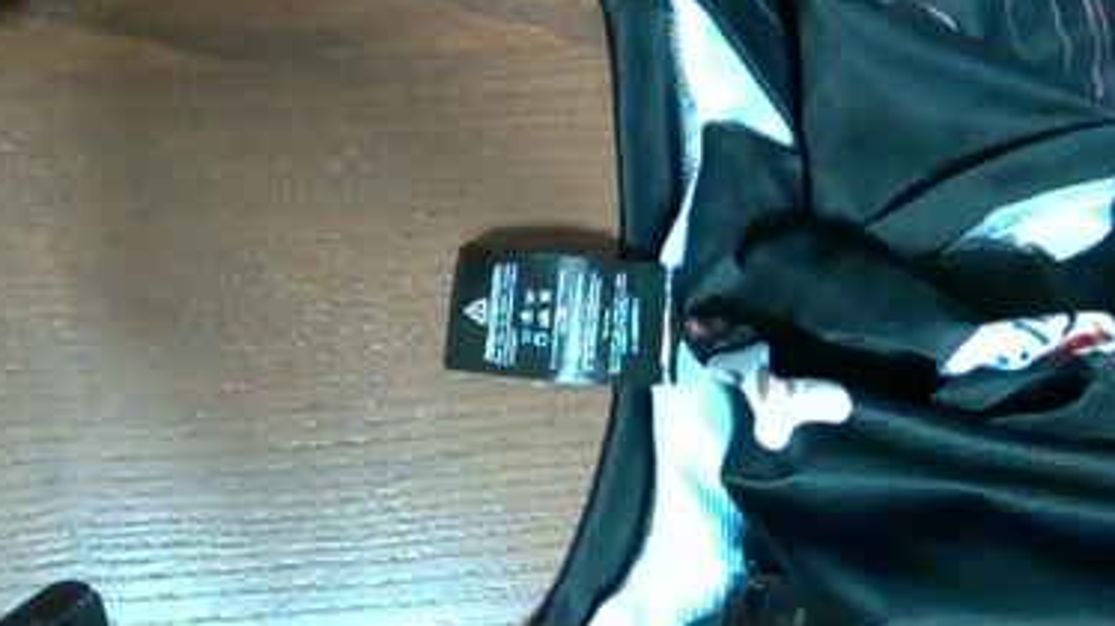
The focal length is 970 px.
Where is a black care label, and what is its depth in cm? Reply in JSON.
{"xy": [561, 317], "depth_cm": 23.5}
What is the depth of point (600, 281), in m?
0.236
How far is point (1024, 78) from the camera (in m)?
0.253
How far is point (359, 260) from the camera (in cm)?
23.0
